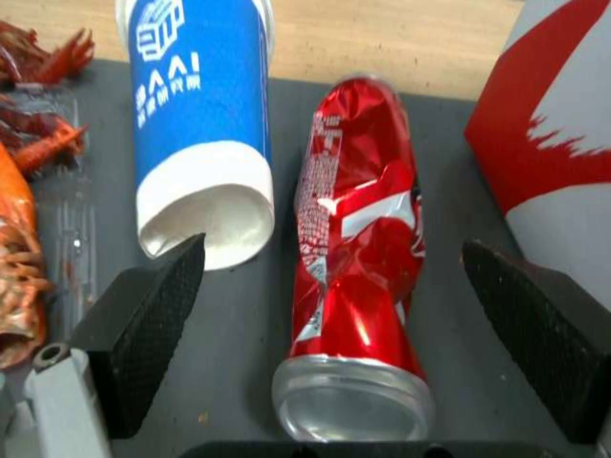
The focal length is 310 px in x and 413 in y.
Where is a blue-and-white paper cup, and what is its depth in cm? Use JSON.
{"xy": [197, 127], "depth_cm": 13.0}
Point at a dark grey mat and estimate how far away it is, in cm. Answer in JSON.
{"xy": [446, 343], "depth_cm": 15.0}
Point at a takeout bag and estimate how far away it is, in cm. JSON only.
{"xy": [553, 145], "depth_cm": 15.2}
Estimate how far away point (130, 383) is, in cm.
7.6
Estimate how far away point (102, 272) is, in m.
0.154
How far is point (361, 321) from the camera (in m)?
0.104
